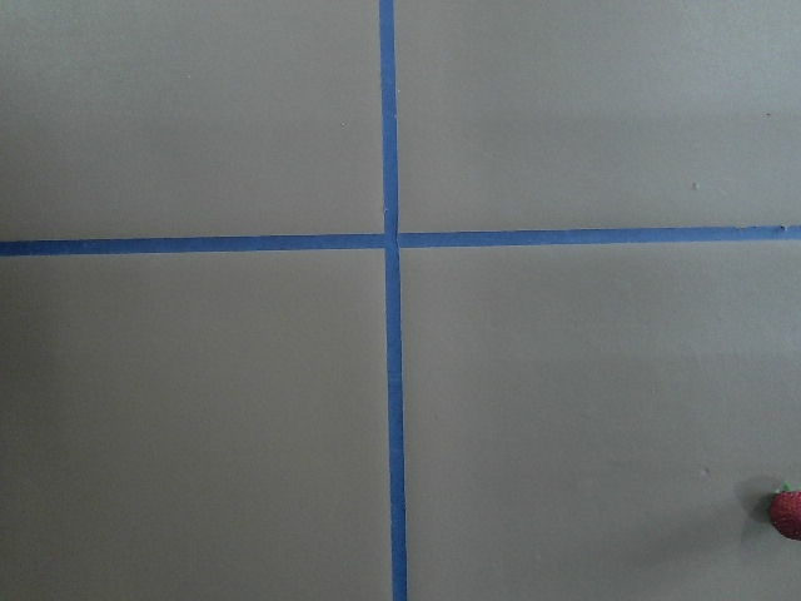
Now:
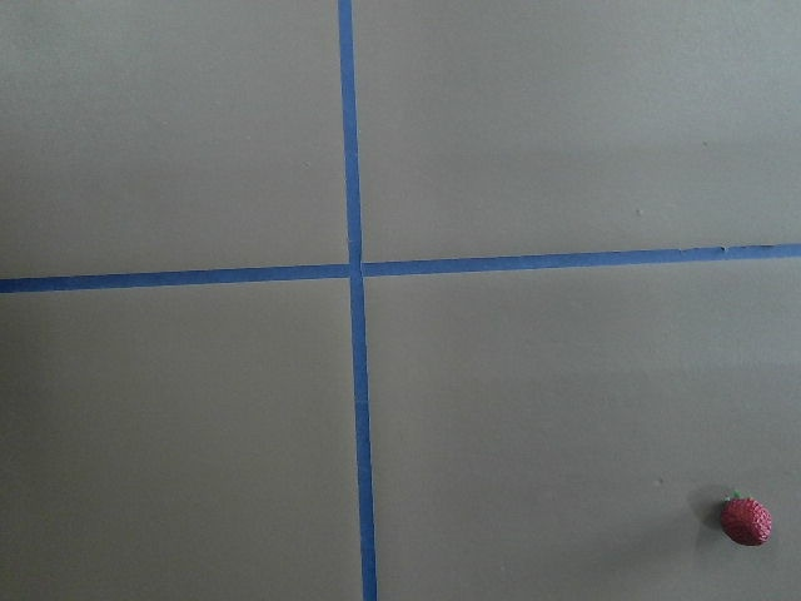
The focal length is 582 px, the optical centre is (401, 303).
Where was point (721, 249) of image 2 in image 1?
[781, 228]
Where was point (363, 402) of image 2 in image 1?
[397, 381]
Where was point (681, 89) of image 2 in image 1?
[744, 54]
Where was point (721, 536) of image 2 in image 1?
[769, 529]
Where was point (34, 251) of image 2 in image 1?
[48, 211]
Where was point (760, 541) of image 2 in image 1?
out of view
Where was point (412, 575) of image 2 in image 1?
[444, 562]
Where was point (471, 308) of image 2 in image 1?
[513, 284]
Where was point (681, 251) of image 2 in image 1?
[738, 228]
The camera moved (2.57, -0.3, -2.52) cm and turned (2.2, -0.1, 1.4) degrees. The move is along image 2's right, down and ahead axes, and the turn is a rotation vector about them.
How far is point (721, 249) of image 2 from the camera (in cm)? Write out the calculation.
Match in image 1: (781, 228)
Lens distortion: small
With the camera's turn undone = (781, 228) rotated by (-2.2, 0.1, -1.4) degrees = (779, 241)
Shift in x = 779 − 721 = 58 px
Pixels from centre = 779 − 401 = 378 px
Depth = (focal length × move right − pixels from centre × move ahead) / shift = (582 × 2.57 − 378 × (-2.52)) / 58 = (1495.74 − (-952.56)) / 58 = 2448.3 / 58 = 42.2 cm
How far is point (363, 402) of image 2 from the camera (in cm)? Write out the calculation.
Match in image 1: (397, 381)
Lens distortion: small
With the camera's turn undone = (397, 381) rotated by (-2.2, 0.1, -1.4) degrees = (400, 404)
Shift in x = 400 − 363 = 37 px
Pixels from centre = 400 − 401 = -1 px
Depth = (focal length × move right − pixels from centre × move ahead) / shift = (582 × 2.57 − (-1) × (-2.52)) / 37 = (1495.74 − 2.52) / 37 = 1493.22 / 37 = 40.4 cm
